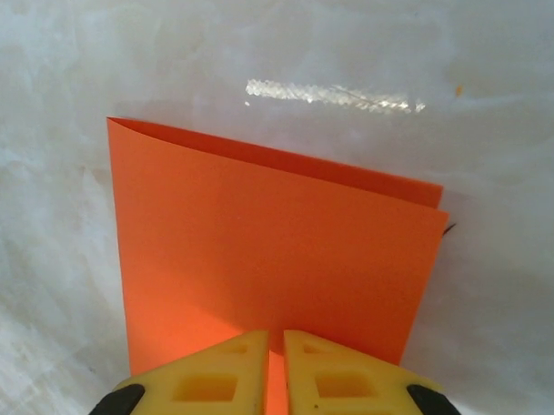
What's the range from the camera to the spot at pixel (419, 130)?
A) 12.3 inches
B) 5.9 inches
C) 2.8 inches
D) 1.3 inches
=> C
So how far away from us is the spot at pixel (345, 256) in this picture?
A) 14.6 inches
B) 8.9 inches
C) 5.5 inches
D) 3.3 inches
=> D
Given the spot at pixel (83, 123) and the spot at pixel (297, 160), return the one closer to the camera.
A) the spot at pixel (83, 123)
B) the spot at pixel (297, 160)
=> B
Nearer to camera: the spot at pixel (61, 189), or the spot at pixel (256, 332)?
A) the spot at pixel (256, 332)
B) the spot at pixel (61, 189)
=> A
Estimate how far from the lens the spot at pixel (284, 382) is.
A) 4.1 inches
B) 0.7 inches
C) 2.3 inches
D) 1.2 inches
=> A
